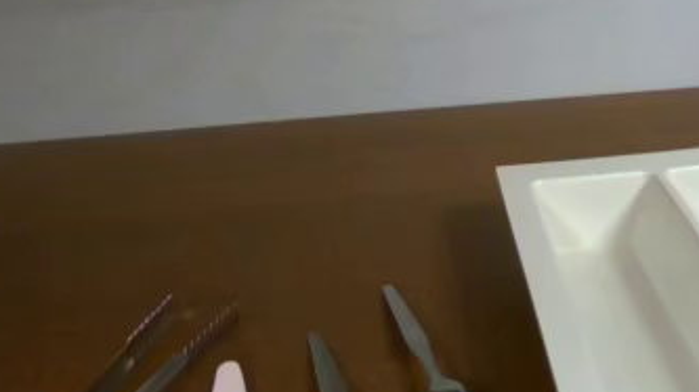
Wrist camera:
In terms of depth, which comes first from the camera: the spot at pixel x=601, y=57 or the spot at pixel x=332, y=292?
spot at pixel x=332, y=292
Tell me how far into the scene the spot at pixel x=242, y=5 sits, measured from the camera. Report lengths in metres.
0.588
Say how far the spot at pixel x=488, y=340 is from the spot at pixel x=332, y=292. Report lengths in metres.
0.101
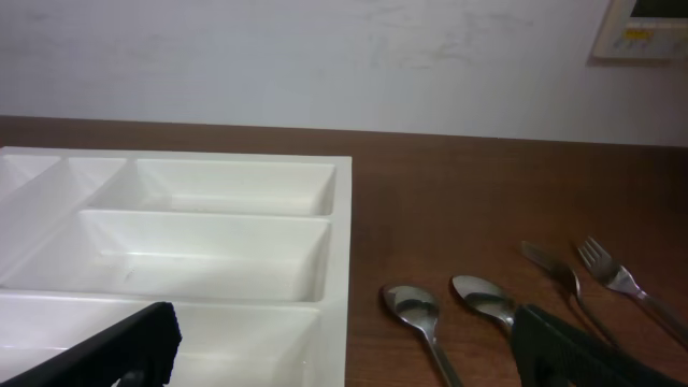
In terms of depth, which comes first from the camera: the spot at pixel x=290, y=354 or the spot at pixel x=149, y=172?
spot at pixel x=290, y=354
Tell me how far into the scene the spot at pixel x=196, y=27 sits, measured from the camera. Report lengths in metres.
0.549
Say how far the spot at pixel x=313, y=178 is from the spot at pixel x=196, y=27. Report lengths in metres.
0.342
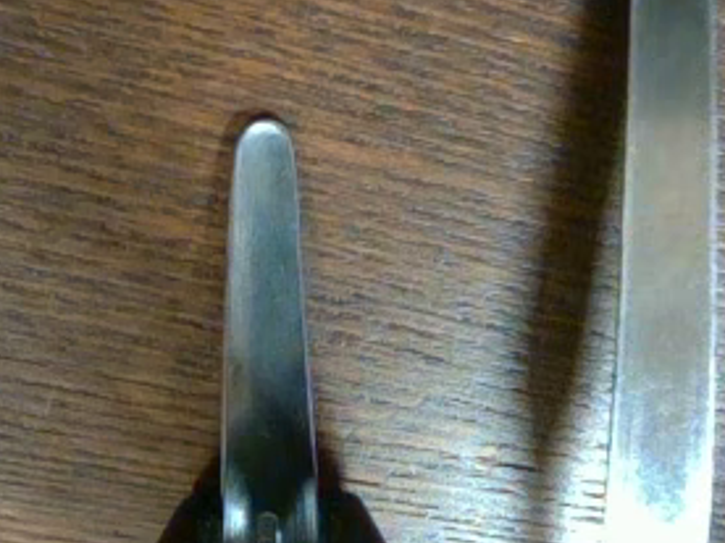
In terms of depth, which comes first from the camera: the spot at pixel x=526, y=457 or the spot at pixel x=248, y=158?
spot at pixel x=248, y=158
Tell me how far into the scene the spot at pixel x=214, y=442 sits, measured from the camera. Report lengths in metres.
0.093
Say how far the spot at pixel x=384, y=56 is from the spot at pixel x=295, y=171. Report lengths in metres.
0.014
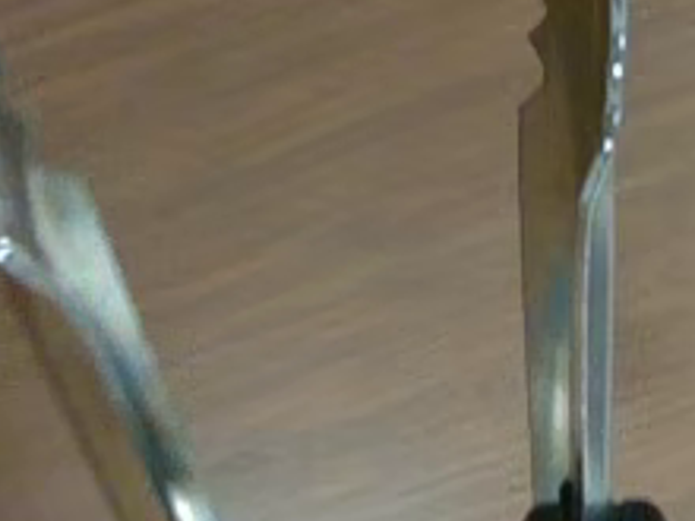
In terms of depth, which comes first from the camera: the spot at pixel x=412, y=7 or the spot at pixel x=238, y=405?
spot at pixel x=412, y=7
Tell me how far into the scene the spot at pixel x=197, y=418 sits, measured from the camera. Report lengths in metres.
0.233
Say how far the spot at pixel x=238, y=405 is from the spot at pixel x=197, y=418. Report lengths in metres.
0.009
